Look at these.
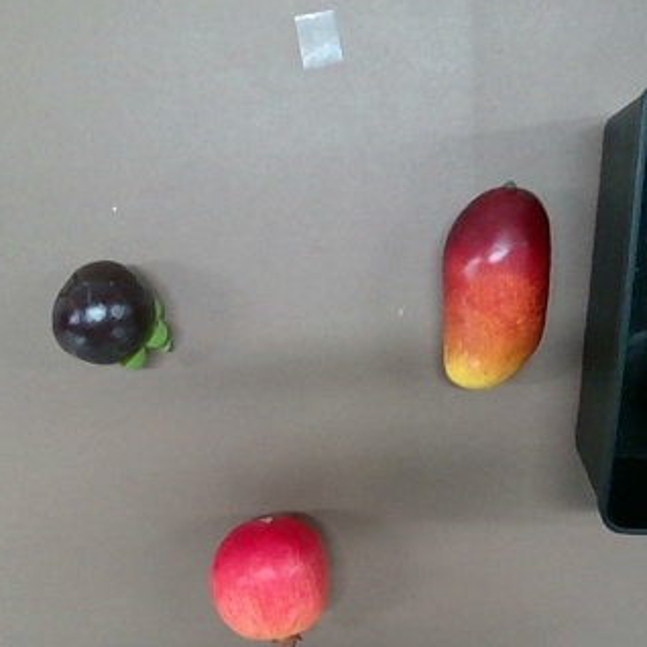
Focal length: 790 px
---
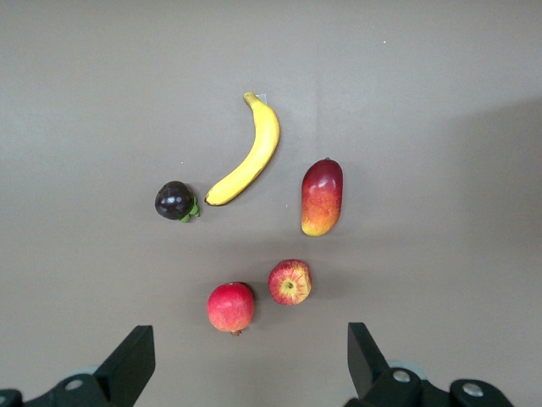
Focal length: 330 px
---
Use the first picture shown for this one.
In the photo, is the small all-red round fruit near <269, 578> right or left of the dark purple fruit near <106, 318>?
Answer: right
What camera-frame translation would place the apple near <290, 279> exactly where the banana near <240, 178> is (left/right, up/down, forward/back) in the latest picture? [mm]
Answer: left 79 millimeters, up 155 millimeters, forward 9 millimeters
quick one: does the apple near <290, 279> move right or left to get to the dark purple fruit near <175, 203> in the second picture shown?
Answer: left
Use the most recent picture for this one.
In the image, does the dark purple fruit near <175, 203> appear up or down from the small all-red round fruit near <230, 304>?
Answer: up
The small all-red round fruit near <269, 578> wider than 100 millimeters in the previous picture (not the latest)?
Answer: no
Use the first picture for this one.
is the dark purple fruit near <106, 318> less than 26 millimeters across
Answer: no
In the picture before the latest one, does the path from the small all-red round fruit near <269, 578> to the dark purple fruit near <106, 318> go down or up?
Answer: up
